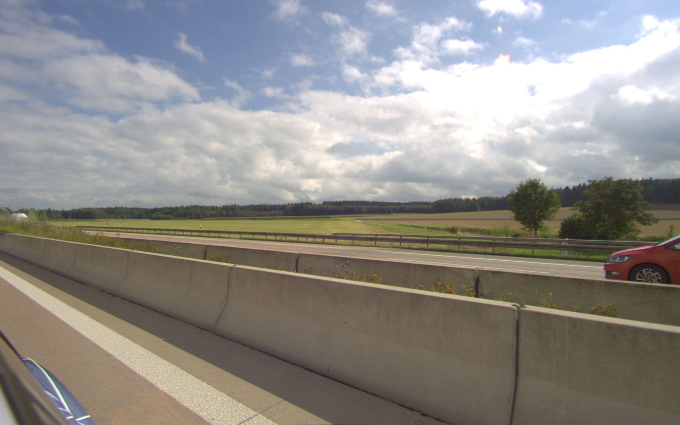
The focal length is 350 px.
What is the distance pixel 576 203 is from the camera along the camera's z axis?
34318 millimetres

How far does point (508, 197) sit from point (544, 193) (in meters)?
4.43

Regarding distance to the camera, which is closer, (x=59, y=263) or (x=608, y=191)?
(x=59, y=263)

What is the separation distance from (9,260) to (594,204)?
44318mm

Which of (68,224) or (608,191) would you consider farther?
(608,191)

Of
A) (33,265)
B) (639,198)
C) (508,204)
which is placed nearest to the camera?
(33,265)

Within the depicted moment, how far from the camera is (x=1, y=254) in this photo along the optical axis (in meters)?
15.6

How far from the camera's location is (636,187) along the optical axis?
32.1 m

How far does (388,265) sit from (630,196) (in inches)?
1201

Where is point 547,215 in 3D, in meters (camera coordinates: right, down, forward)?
(25.08, 0.51, 41.63)

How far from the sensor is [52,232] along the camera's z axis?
15143mm

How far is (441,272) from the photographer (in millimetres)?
10869

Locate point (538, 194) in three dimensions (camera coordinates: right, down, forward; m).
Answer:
(23.63, -1.94, 41.00)

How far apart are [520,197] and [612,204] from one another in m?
10.1

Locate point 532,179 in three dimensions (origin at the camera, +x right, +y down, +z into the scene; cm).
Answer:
(2344, -369, 4180)

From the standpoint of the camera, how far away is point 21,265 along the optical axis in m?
11.6

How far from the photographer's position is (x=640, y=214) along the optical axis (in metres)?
31.6

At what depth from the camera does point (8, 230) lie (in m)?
17.3

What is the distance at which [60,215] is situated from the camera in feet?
49.1

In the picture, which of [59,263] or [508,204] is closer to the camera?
[59,263]

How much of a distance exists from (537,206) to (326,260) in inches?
1384

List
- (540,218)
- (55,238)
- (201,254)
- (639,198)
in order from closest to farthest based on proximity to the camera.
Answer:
(201,254) < (55,238) < (639,198) < (540,218)

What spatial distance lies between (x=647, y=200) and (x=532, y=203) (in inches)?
426
